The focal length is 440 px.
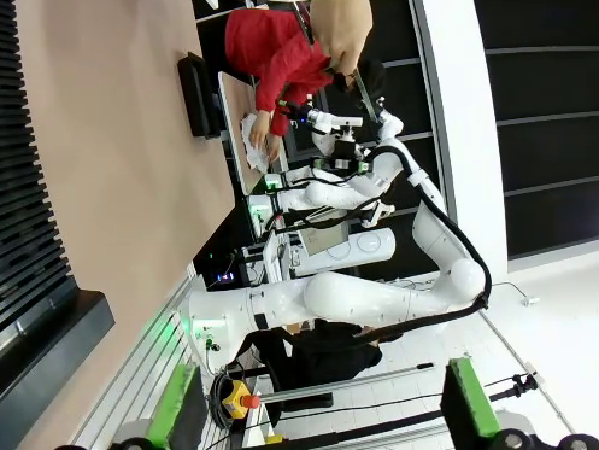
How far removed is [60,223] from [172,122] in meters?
0.429

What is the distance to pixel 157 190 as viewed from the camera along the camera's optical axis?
62.4 cm

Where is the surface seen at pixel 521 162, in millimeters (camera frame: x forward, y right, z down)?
(4768, 2657, -785)

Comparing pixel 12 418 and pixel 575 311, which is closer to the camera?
pixel 12 418

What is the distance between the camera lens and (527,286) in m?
4.678

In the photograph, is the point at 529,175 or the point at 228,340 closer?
the point at 228,340

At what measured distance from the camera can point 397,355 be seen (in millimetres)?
4190

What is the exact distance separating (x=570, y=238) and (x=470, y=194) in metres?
1.732

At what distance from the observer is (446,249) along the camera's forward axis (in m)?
1.025

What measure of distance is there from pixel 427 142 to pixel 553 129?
1672 mm

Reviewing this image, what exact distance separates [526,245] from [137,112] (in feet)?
17.912

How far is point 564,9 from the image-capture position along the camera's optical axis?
4.192 meters

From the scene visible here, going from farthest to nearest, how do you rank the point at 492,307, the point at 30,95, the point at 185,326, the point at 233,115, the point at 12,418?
the point at 492,307 > the point at 233,115 > the point at 185,326 > the point at 30,95 > the point at 12,418

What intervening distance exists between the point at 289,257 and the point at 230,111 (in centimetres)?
112.2

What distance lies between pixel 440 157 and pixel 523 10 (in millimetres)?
2106

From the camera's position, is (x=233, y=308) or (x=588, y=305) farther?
(x=588, y=305)

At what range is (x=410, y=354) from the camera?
4171mm

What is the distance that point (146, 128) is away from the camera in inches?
24.13

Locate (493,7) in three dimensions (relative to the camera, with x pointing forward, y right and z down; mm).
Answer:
(4242, 2172, -2525)

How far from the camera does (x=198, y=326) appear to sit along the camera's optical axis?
0.978 meters

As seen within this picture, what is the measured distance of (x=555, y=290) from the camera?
14.489 feet

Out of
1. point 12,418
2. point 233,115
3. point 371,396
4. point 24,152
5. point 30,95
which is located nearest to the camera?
point 12,418

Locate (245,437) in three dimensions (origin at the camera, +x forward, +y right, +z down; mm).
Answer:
(1097, -156, 579)
